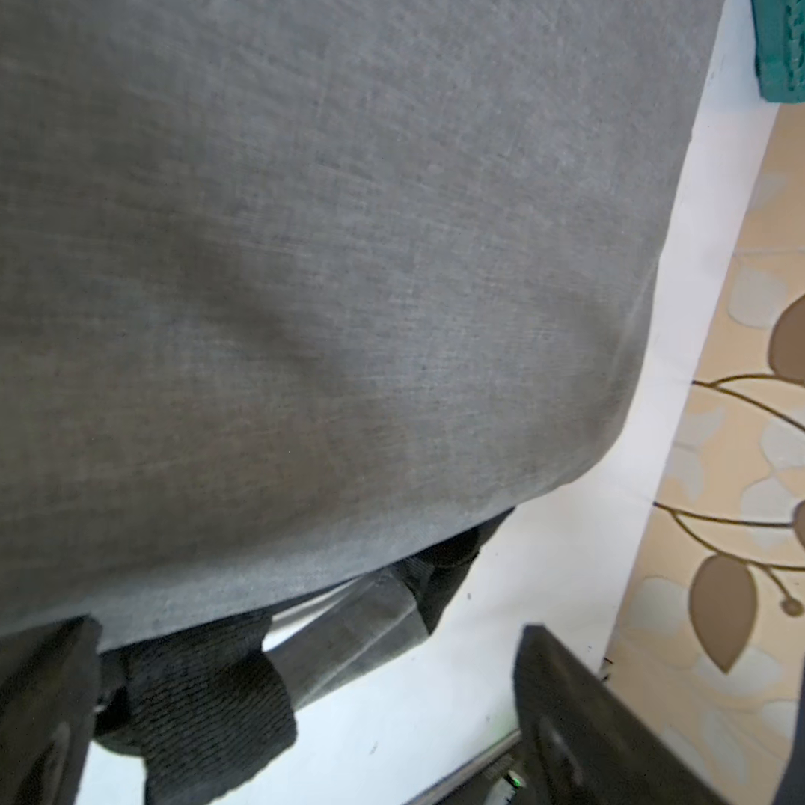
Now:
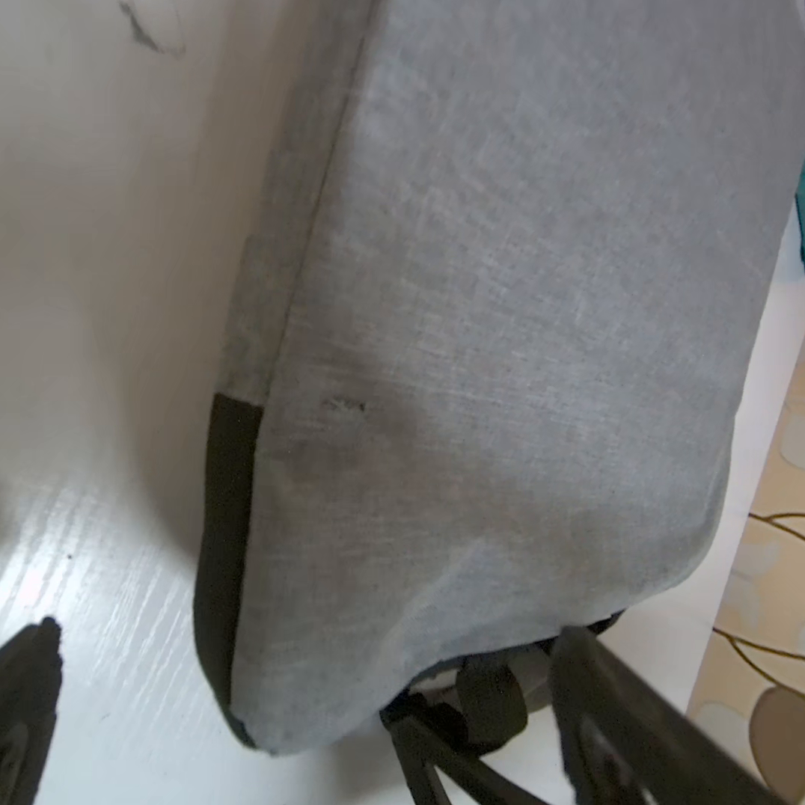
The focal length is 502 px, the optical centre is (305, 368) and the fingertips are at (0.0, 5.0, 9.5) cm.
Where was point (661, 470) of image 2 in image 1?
[522, 332]
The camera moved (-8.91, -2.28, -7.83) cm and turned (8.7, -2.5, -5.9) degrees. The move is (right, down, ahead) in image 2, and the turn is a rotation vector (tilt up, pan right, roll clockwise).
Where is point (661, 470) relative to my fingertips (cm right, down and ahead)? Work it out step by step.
Same point in image 1: (522, 332)
Lens distortion: small
With the camera's turn undone = (522, 332) rotated by (-8.7, 2.5, 5.9) degrees = (548, 433)
Disparity in x = 548 - 661 = -113 px
Pixels from centre = 548 - 305 = 243 px
Depth = (focal length * move right - pixels from centre * move ahead) / disparity = (502 * (-8.91) - 243 * (-7.83)) / (-113) = (-4472.82 - (-1902.69)) / (-113) = -2570.13 / (-113) = 22.7 cm
Right of the camera ~ 16.1 cm
Down from the camera ~ 4.3 cm
From the fingertips = (right, down, depth) - fingertips = (16.1, 4.3, 22.7) - (0.0, 5.0, 9.5) = (16.1, -0.7, 13.2) cm
Would closing now pinch that exact spot? no
